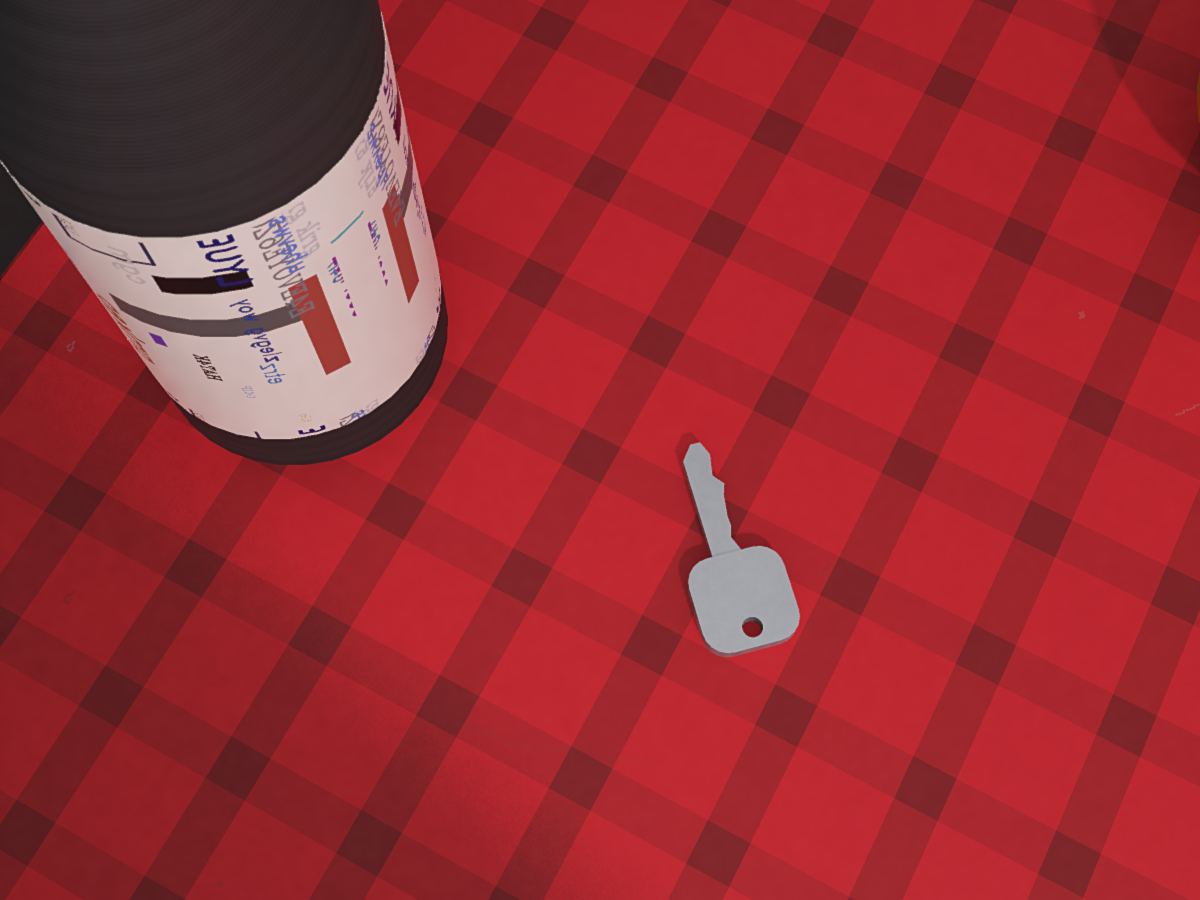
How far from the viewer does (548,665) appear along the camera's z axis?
281mm

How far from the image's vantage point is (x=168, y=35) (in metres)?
0.181

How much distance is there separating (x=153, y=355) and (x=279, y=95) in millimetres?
79

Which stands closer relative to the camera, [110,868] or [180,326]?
[180,326]

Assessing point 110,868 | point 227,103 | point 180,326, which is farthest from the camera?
point 110,868

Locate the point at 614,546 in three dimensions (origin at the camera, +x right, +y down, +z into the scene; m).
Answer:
(0.003, 0.019, 0.289)

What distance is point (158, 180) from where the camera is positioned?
0.193 meters

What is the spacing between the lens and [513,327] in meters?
0.306

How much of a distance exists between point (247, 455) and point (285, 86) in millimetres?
116

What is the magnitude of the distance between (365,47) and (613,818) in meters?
0.144

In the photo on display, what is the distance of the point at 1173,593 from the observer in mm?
286

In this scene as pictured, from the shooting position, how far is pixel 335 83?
19.9 cm

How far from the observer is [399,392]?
28.7 cm

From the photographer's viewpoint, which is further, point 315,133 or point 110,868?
point 110,868

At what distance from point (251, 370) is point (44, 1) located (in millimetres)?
84

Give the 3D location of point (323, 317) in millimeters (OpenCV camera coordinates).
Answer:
(-45, -22, 242)

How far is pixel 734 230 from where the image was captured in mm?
314

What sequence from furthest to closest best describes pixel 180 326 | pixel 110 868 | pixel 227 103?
pixel 110 868 → pixel 180 326 → pixel 227 103

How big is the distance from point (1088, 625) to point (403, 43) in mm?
192

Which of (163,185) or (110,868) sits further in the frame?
(110,868)

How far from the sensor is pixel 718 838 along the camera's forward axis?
27.0 centimetres

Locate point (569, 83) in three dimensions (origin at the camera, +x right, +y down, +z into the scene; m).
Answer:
(-0.007, -0.081, 0.327)

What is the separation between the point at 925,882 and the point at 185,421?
168 millimetres
